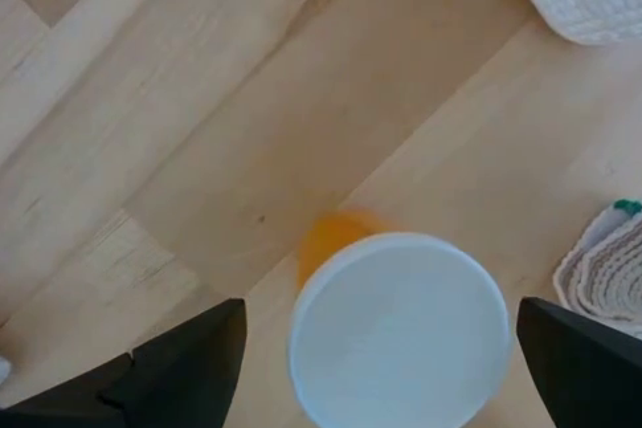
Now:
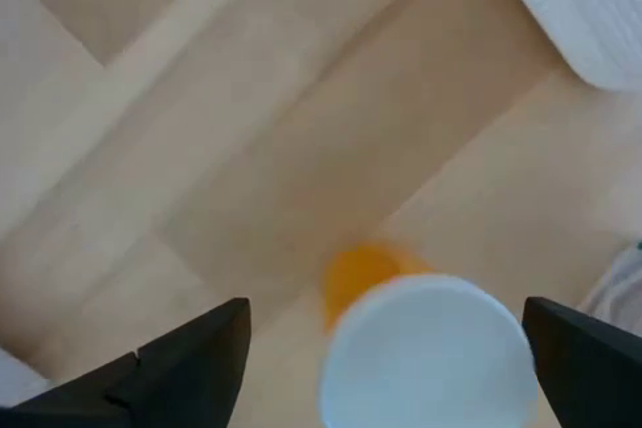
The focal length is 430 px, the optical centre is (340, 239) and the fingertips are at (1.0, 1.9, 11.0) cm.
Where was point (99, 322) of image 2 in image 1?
[68, 299]
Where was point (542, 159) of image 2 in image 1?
[516, 119]
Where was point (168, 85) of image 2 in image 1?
[124, 47]
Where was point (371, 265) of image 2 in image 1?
[344, 232]
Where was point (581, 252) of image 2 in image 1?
[558, 213]
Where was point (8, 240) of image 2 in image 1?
out of view
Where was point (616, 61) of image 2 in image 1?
[591, 11]
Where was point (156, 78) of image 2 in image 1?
[110, 40]
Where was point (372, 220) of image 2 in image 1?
[344, 188]
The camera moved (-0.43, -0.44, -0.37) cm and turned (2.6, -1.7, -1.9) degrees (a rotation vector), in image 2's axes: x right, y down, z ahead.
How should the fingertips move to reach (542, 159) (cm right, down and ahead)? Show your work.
In image 1: (516, 119)
Lens distortion: small
With the camera's turn undone = (516, 119) rotated by (-2.6, 1.7, 1.9) degrees = (533, 144)
Parallax in y = 144 - 159 = -15 px
Pixels from centre = 144 - 239 = -95 px
Depth = (focal length * move down - pixels from centre * move ahead) / parallax = (430 * (-0.44) - (-95) * (-0.37)) / (-15) = (-189.2 - 35.15) / (-15) = -224.35 / (-15) = 15.0 cm
Right of the camera = (x - centre x) * depth / focal length = (542 - 340) * 15.0 / 430 = 7.0 cm
Down from the camera = (y - centre y) * depth / focal length = (159 - 239) * 15.0 / 430 = -2.8 cm
Offset = (right, down, depth) - fingertips = (7.0, -2.8, 15.0) - (1.0, 1.9, 11.0) = (6.0, -4.7, 4.0) cm
Between the fingers? no
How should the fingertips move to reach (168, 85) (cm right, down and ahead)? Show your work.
In image 1: (124, 47)
Lens distortion: small, but there's too little parallax to triangulate reliably
Estimated depth ~ 13.1 cm
Right of the camera = (x - centre x) * depth / focal length = (168 - 340) * 13.1 / 430 = -5.2 cm
Down from the camera = (y - centre y) * depth / focal length = (85 - 239) * 13.1 / 430 = -4.7 cm
Offset = (right, down, depth) - fingertips = (-5.2, -4.7, 13.1) - (1.0, 1.9, 11.0) = (-6.2, -6.6, 2.1) cm
Between the fingers? no
